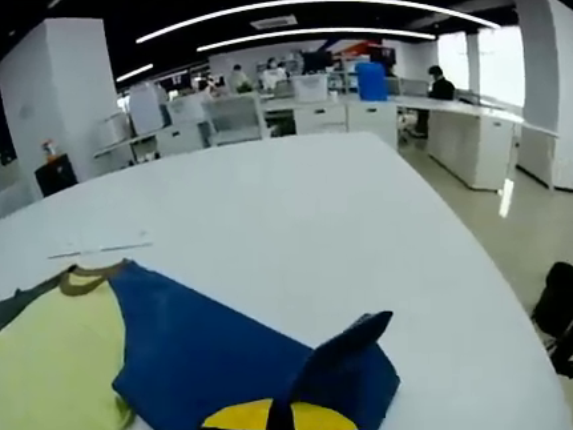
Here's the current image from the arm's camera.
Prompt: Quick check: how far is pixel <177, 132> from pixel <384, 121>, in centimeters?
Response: Just about 166.4 centimeters.

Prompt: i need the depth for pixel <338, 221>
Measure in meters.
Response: 0.367 meters.

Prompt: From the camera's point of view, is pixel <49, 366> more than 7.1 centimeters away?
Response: yes

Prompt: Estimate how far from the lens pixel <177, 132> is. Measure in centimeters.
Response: 218.1 centimeters from the camera.

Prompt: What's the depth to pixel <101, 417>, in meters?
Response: 0.135 meters or so.

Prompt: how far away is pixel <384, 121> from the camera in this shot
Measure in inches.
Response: Looks like 81.4 inches.

